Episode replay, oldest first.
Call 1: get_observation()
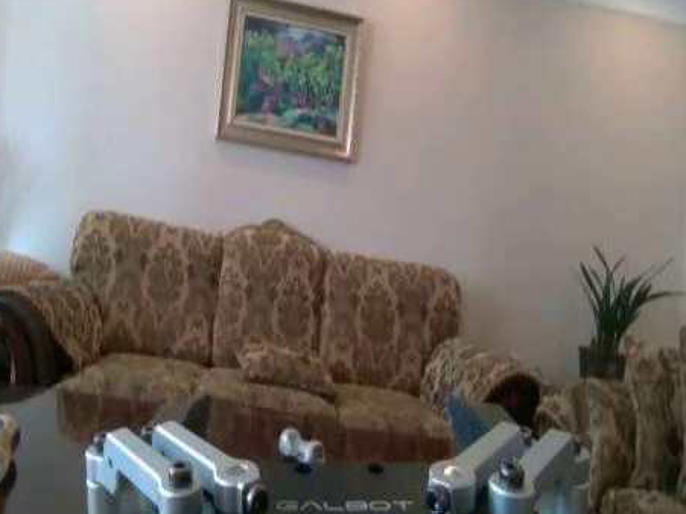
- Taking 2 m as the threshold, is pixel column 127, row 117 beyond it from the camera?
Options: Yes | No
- Yes
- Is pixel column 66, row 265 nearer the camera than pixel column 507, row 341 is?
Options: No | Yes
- Yes
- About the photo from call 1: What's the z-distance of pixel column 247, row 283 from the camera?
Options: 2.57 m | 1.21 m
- 2.57 m
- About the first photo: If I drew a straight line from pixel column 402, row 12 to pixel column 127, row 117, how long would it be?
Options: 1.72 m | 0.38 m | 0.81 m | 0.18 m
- 1.72 m
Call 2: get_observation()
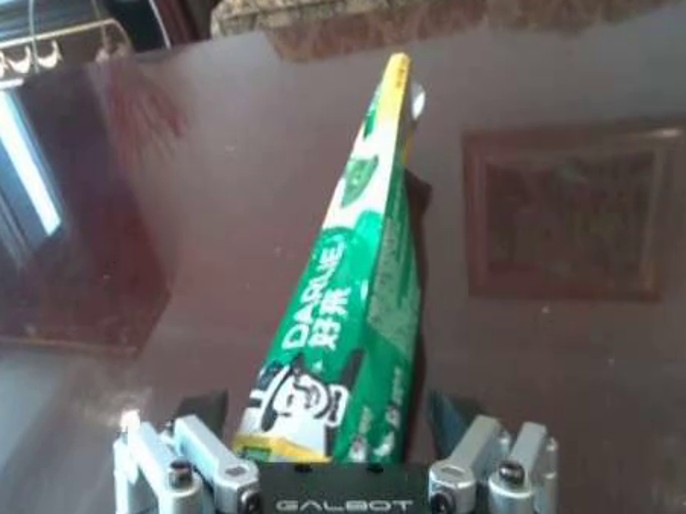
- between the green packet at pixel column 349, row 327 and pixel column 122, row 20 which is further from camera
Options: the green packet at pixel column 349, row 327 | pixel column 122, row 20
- pixel column 122, row 20
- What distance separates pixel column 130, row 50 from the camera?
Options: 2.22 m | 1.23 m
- 1.23 m
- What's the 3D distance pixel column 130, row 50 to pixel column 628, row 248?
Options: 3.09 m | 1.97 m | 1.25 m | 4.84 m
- 1.25 m
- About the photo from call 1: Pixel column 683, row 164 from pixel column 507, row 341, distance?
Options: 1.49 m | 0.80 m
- 1.49 m
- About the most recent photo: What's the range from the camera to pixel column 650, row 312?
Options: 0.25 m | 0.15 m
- 0.25 m
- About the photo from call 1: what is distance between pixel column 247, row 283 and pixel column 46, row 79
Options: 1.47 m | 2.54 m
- 1.47 m
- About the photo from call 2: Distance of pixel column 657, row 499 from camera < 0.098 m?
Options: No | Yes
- No
